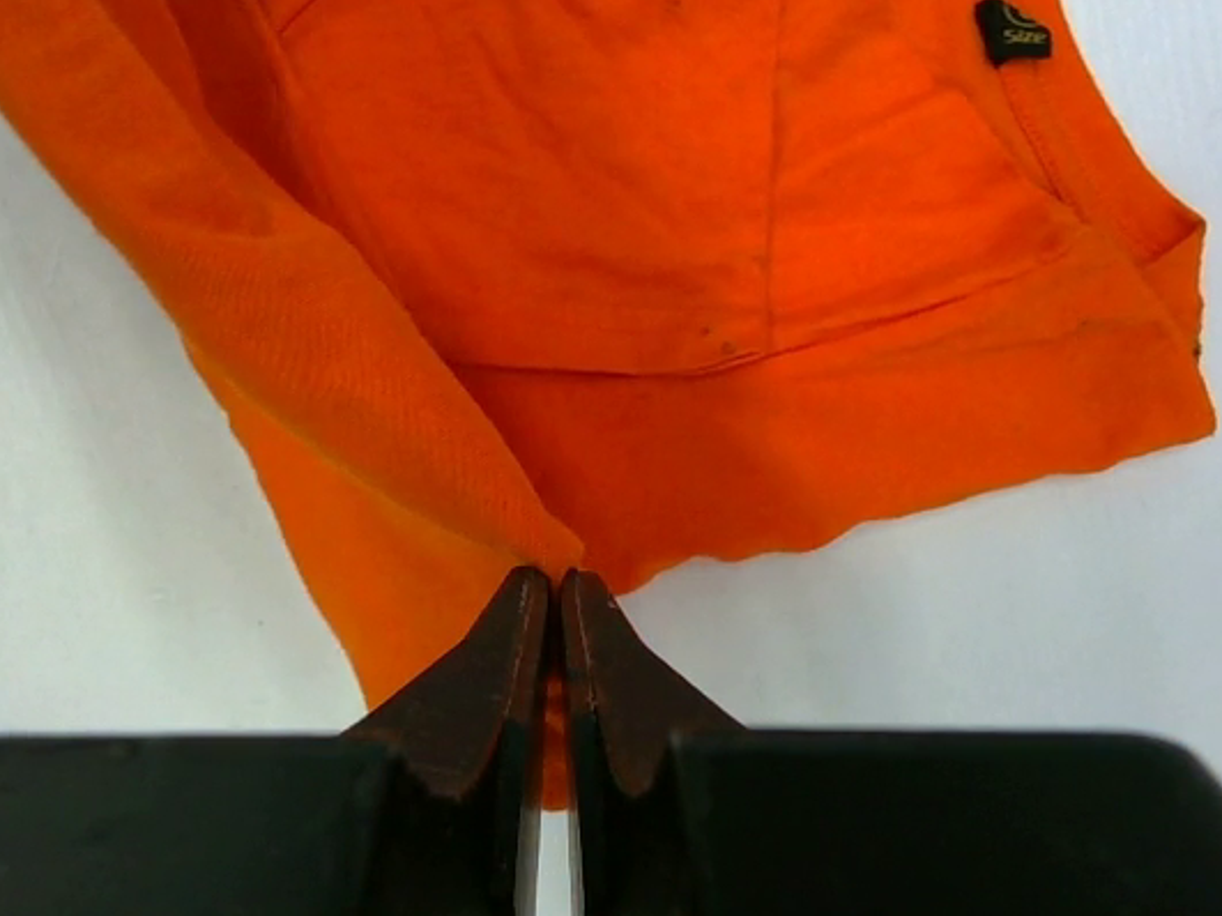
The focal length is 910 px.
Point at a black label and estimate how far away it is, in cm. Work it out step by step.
Pixel: (1009, 33)
Opposite edges: (1009, 2), (1018, 59)
Apparent span = sqrt((1018 - 1009)^2 + (59 - 2)^2) = 58 px
Real span: about 1.5 cm
Distance = focal length * real span / apparent span = 910 * 1.5 / 58 = 23.5 cm
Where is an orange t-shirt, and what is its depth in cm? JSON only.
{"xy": [631, 245], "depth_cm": 25.8}
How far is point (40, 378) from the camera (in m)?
0.289
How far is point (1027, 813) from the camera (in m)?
0.031
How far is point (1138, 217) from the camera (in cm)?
25.0
